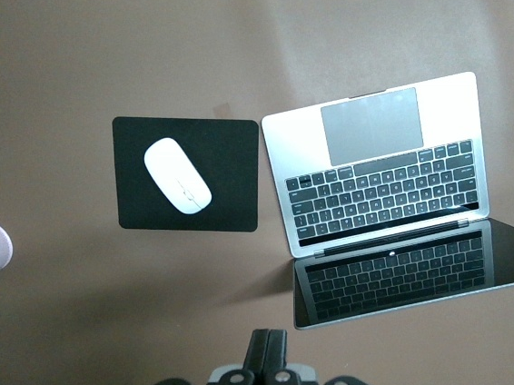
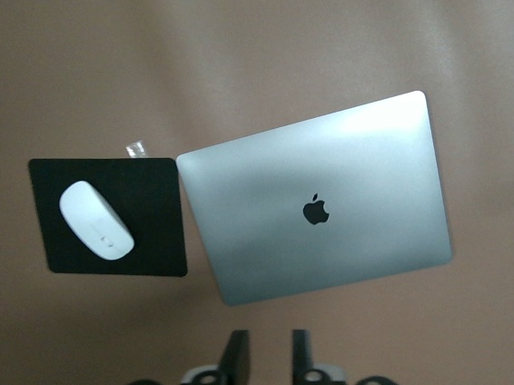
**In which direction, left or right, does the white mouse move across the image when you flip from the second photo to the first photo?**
right

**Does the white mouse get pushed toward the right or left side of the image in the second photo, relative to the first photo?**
left

